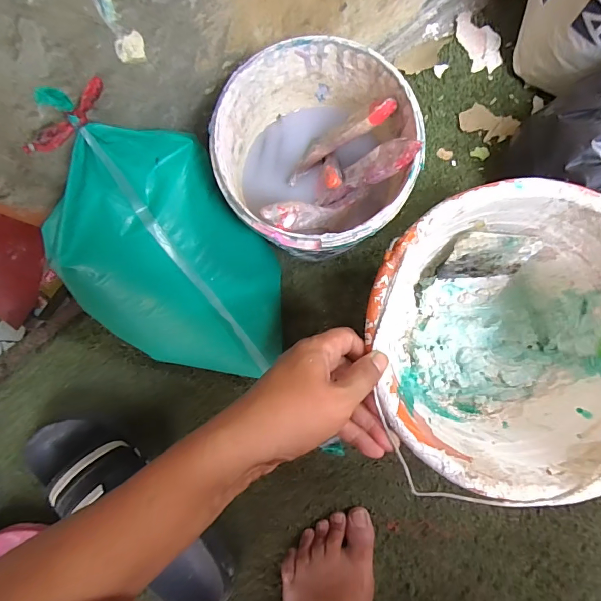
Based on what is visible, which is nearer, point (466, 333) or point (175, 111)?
point (175, 111)

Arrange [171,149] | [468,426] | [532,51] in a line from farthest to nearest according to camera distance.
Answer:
[532,51] > [468,426] > [171,149]

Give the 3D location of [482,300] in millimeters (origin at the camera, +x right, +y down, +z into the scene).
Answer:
(199, 0, 436)

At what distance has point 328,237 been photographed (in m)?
0.306

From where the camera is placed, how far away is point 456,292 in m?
0.420

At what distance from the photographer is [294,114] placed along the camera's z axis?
398 mm

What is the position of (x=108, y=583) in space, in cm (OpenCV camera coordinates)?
(-10.3, 15.2, 21.4)

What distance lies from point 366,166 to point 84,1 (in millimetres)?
216

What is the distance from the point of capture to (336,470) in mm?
451

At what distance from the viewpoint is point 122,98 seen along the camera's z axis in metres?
0.306

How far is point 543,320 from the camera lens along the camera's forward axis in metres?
0.430

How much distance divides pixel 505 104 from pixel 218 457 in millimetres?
493

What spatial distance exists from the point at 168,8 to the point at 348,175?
0.180 m

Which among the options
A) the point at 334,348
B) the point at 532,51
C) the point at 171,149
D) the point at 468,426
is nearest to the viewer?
the point at 334,348

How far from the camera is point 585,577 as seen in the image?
0.435 metres

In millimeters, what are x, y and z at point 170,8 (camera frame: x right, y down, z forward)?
(-88, -199, 271)

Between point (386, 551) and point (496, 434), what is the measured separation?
0.191 meters

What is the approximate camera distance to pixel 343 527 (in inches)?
17.32

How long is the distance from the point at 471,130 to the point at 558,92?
9.1 cm

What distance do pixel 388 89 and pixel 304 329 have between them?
0.821ft

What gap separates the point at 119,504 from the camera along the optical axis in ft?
0.742

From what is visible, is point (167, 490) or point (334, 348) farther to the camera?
point (334, 348)

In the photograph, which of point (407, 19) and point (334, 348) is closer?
point (334, 348)
